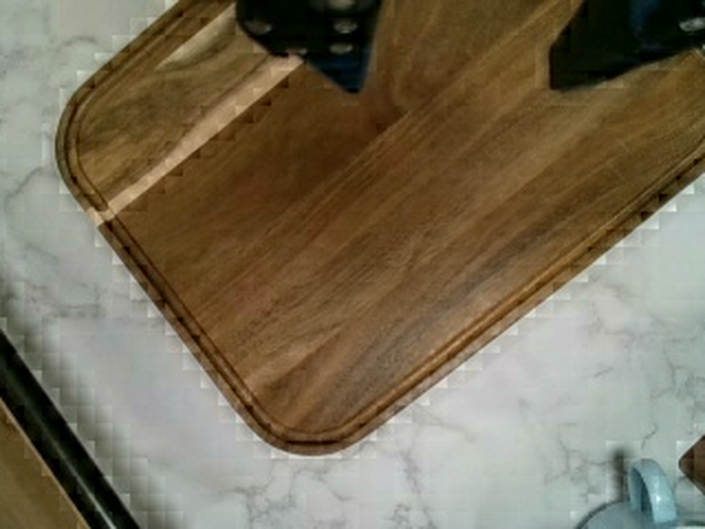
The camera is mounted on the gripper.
Distance of the spot at (x=437, y=144) from camera < 20 centimeters? Write 1 for yes and 0 for no.
Answer:
0
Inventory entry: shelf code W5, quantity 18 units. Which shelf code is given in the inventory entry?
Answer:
The shelf code given is W5.
From this vantage point, how far off is the point located at (x=377, y=232)?
Answer:
45.0 centimeters.
What's the depth to the spot at (x=558, y=170)?
Answer:
44.6 centimeters.
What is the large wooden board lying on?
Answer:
a white marble-patterned surface
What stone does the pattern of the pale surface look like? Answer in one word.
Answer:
marble
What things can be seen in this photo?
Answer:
a wooden cutting board, black gripper fingers, a light blue object with a loop, a marble-patterned surface
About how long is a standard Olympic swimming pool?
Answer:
50 metres
